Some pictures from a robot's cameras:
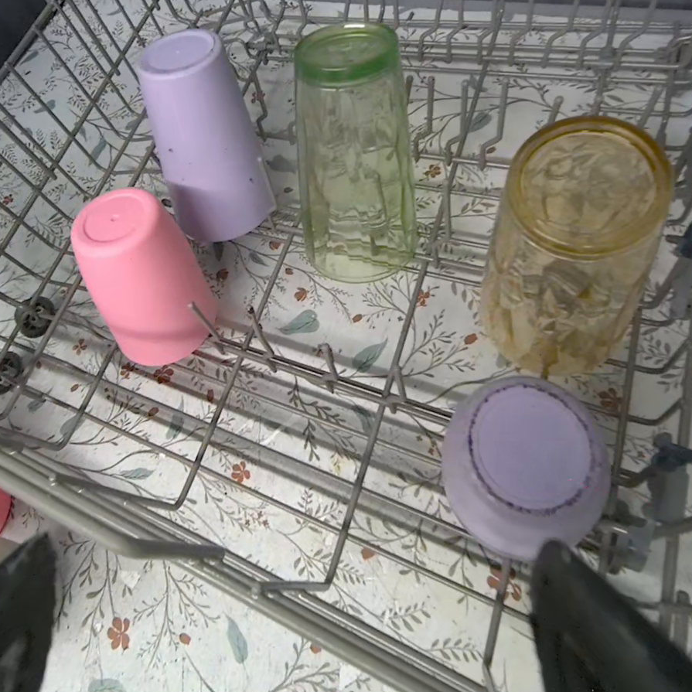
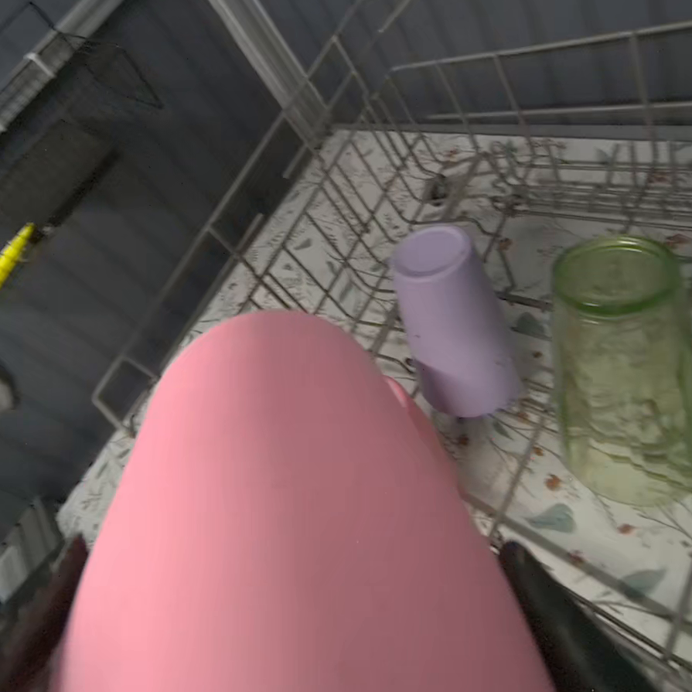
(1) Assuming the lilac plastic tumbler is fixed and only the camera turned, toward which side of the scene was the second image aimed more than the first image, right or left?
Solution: Left.
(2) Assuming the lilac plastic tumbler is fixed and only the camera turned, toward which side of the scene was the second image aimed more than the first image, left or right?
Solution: Left.
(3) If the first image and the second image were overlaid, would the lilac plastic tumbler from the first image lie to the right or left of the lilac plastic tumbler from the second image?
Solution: Left.
